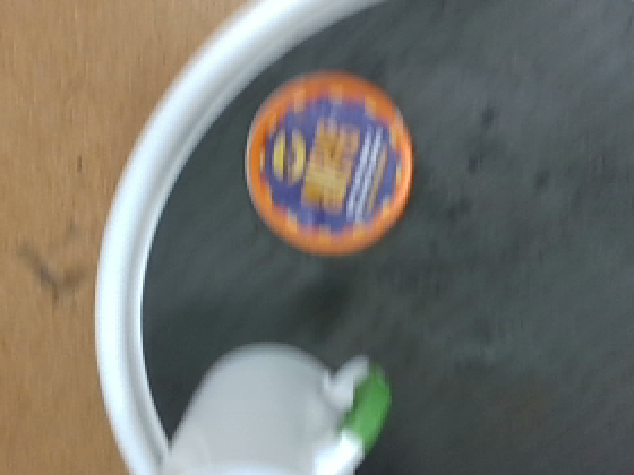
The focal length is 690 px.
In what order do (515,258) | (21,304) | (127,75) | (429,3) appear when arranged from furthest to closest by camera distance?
(21,304) → (127,75) → (515,258) → (429,3)

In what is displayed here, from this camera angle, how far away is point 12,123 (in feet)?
1.45

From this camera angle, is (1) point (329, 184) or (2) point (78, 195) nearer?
(1) point (329, 184)

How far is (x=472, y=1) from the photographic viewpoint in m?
0.23

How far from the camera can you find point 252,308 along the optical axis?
0.27 m

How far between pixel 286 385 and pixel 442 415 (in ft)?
0.24

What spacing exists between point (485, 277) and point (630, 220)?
5.5 cm

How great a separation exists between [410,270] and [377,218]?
58mm

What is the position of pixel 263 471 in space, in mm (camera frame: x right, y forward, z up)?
(-15, 200, -67)

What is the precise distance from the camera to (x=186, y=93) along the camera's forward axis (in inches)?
9.48

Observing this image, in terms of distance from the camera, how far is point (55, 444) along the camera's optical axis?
20.30 inches

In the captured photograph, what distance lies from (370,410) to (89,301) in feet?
1.05

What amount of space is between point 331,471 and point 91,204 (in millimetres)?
305

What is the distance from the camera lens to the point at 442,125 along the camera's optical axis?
247mm

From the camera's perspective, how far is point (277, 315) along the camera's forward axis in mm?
274

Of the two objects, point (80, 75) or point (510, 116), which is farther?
point (80, 75)

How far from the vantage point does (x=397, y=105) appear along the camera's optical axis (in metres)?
0.25

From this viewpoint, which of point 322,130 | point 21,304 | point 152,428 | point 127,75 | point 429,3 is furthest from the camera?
point 21,304

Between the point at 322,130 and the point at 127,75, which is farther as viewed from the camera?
the point at 127,75

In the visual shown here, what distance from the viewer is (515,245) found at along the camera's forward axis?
0.852 ft

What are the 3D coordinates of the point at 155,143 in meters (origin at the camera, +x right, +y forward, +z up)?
(-0.057, 0.247, 0.033)

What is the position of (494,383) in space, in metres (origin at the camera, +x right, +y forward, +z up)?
(0.071, 0.277, -0.059)

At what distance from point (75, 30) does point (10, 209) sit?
127mm
